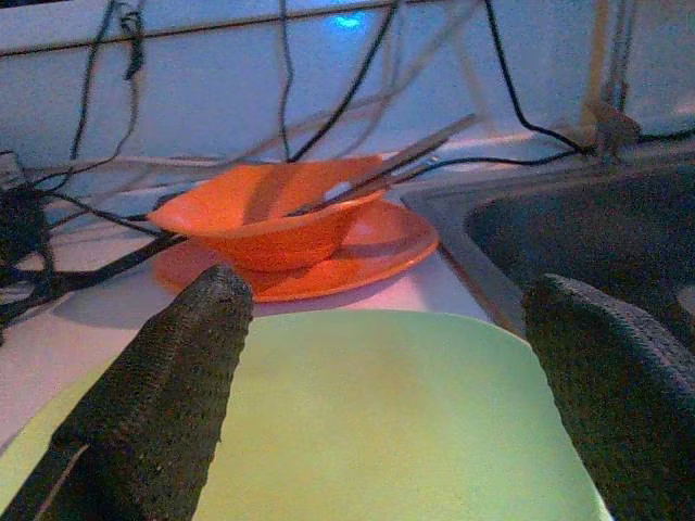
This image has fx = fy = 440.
- measured depth of the spot at (627,42): 18in
- the spot at (276,443) z-depth: 8in
- which nearer the spot at (21,59) vs the spot at (202,378): the spot at (202,378)
- greater camera distance (the spot at (639,103), the spot at (357,65)): the spot at (639,103)
- distance the spot at (627,42) to the spot at (202,378): 22in
